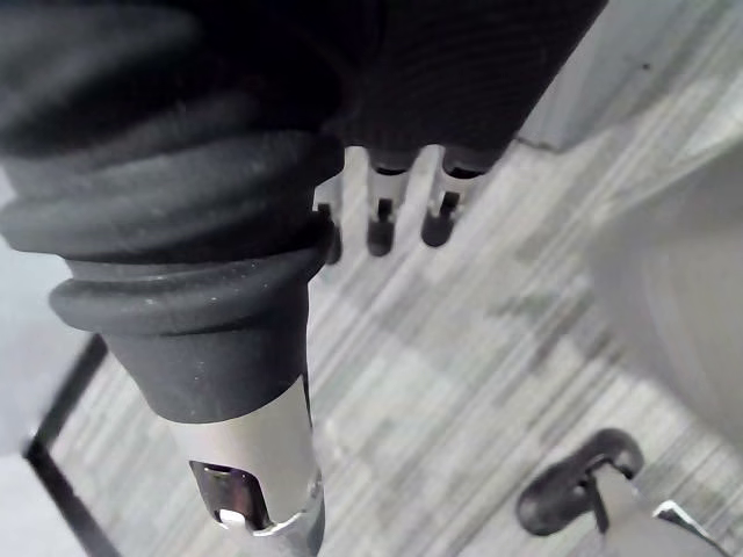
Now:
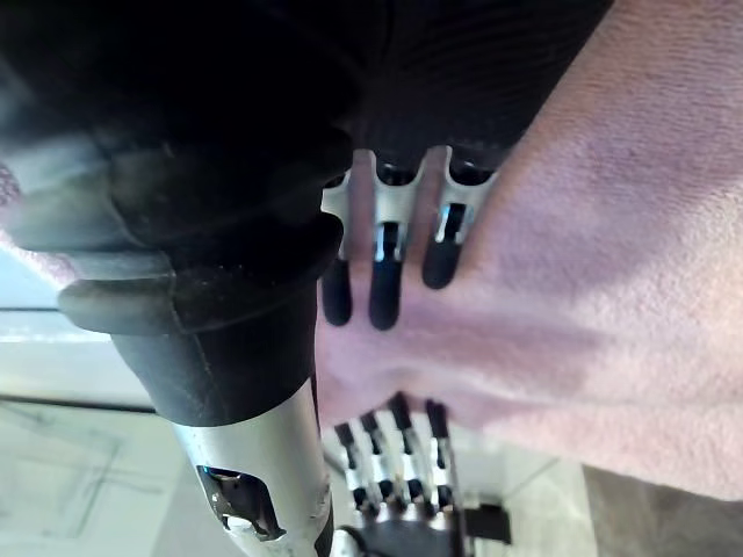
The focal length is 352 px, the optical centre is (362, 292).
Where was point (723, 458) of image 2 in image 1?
out of view
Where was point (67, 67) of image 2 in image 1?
on the gripper
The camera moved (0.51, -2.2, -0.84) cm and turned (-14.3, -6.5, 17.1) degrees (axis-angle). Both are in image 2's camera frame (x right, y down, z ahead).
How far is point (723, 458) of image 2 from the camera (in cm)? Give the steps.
Match in image 1: out of view, so can't triangulate
Estimated depth ≈ 17.3 cm
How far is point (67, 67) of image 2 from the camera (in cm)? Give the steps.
Match in image 1: it moves with the camera, so can't triangulate
Estimated depth ≈ 3.3 cm
